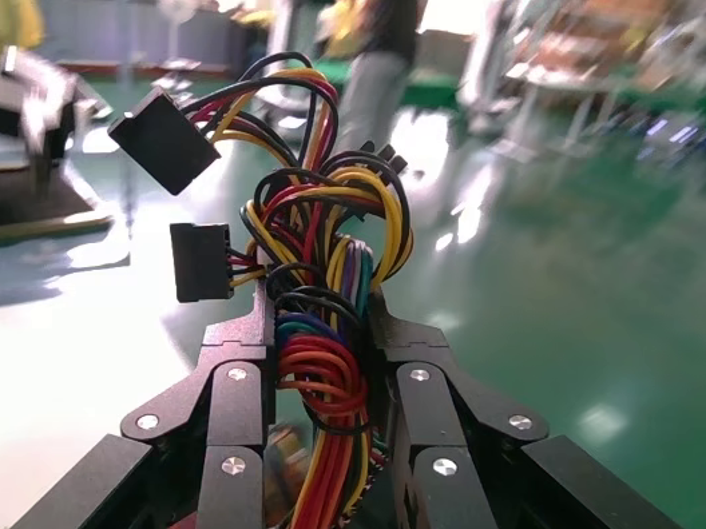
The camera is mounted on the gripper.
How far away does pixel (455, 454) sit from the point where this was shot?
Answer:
8.8 centimetres
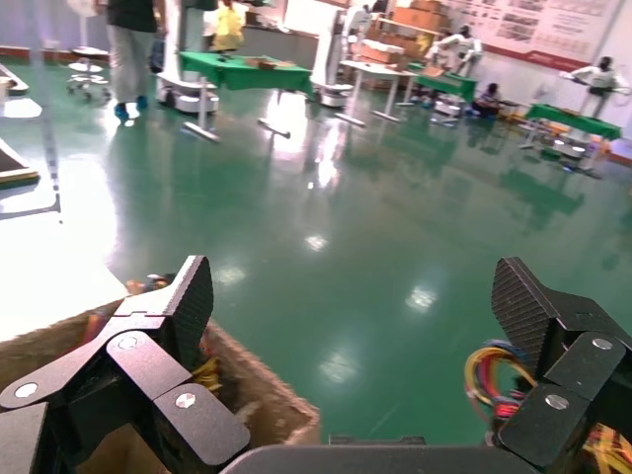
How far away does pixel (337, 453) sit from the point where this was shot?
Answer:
6.3 centimetres
